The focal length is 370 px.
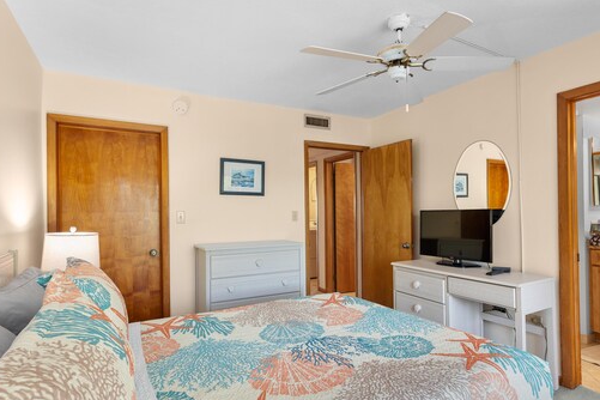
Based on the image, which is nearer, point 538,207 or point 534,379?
point 534,379

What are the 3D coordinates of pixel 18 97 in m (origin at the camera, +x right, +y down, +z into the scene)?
(-1.66, -0.60, 2.28)

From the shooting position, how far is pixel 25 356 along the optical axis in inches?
26.5

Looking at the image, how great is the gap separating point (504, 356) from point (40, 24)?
2.98 m

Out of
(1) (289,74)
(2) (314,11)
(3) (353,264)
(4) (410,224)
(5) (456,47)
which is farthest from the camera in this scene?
(3) (353,264)

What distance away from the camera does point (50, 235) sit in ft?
7.50

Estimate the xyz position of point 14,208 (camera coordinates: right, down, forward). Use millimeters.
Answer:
(-1607, 55, 2152)

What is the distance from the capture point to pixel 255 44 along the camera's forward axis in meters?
2.54

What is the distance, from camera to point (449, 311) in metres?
2.78

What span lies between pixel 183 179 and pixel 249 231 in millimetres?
801

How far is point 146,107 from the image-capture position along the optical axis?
3.31 meters

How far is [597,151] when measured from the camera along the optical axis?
12.2 feet

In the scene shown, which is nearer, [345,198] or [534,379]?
[534,379]

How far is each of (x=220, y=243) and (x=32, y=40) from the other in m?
1.99

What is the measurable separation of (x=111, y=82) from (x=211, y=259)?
1.70 meters

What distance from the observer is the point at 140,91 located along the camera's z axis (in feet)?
10.8

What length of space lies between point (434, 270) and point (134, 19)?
2.70 metres

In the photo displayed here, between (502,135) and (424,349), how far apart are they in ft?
7.18

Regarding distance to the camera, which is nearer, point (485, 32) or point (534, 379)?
point (534, 379)

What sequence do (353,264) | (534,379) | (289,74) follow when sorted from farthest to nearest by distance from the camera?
(353,264) → (289,74) → (534,379)

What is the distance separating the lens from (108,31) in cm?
238

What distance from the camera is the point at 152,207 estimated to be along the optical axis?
132 inches

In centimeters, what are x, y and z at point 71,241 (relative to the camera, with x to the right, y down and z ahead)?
(-138, 25, 227)
